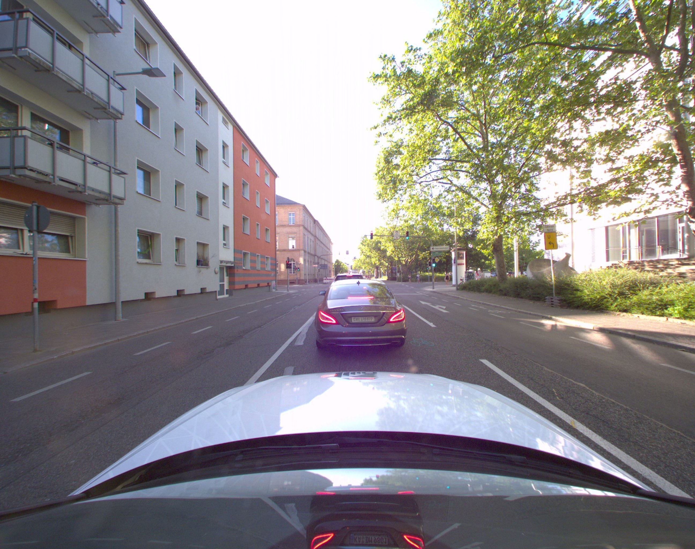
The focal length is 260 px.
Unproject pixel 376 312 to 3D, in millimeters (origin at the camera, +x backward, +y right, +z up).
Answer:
(-4621, 429, -698)

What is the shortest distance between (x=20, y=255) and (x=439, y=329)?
10956mm

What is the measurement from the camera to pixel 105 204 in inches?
332

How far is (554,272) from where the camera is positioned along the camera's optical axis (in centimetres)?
1142

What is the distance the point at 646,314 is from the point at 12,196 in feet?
58.1

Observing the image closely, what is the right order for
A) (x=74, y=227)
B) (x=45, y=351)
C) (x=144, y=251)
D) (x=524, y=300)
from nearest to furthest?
(x=45, y=351) → (x=74, y=227) → (x=144, y=251) → (x=524, y=300)

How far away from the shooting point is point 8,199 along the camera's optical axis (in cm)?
640

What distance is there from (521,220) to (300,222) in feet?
109

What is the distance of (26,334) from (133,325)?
2.17 m

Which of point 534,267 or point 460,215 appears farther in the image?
point 460,215

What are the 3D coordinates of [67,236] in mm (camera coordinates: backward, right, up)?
(-8170, -8950, 1140)

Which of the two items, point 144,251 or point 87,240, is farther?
point 144,251

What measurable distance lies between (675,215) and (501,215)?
376 inches

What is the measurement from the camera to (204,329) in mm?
8036

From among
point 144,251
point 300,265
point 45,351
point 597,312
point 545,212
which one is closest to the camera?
point 45,351

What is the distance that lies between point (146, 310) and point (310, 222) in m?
42.8

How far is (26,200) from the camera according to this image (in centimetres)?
675

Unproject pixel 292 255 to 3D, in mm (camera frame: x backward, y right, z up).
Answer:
(-44690, -10274, 2978)

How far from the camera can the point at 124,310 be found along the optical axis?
9.78 metres

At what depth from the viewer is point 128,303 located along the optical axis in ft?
32.6

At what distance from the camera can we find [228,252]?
57.9 ft

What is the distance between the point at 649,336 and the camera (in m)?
6.06

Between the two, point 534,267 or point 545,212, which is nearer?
point 534,267
